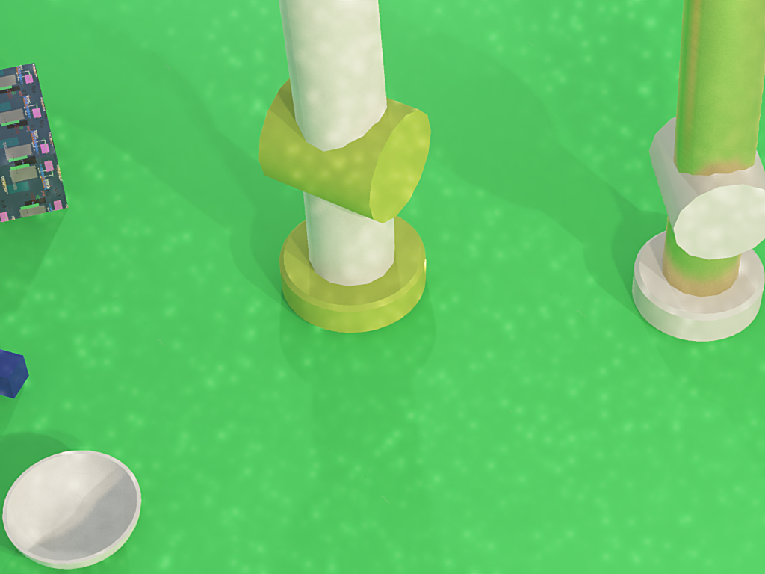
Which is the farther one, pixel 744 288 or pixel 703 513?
pixel 744 288

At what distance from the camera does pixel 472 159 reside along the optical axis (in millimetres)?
1705

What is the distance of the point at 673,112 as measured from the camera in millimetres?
1741

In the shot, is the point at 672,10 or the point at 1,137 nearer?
the point at 1,137

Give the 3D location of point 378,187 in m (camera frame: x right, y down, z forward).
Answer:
(-0.003, -0.080, 1.437)

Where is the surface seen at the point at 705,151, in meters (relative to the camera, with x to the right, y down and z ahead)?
(0.255, -0.107, 1.408)

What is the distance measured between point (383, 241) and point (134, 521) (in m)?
0.326

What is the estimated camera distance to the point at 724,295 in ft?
5.020

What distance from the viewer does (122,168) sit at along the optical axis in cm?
171.1

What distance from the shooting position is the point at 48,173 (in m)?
1.640

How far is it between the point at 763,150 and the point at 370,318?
0.434 metres

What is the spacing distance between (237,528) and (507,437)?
0.236 m

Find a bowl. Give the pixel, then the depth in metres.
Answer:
(72, 509), 1.437 metres

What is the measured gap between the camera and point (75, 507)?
4.719ft

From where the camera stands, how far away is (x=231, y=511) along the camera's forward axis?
1.436 metres

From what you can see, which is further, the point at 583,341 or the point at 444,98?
the point at 444,98

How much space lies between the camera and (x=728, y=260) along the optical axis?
1.503m

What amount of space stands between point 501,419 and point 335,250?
202 mm
